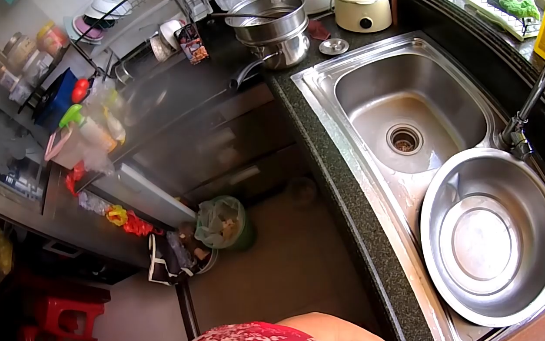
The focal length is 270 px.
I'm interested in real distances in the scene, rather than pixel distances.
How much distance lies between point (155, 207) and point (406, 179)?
1.278 meters

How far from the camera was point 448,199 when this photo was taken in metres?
0.463

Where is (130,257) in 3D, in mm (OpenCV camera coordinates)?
(-665, 384, 1070)

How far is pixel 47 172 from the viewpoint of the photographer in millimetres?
768

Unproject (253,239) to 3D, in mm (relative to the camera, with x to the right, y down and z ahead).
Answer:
(-99, 347, 1318)

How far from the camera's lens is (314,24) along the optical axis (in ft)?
2.487

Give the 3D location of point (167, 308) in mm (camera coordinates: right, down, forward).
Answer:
(-619, 785, 1315)

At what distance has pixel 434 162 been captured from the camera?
670mm

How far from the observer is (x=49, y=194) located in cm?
73.9

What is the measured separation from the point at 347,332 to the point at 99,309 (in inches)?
76.43

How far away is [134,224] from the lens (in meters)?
1.154

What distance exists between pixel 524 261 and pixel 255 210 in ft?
3.953

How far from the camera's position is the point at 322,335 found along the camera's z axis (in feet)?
0.786

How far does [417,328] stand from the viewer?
13.36 inches

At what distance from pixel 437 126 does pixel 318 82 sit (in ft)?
1.235

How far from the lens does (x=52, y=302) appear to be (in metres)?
1.124
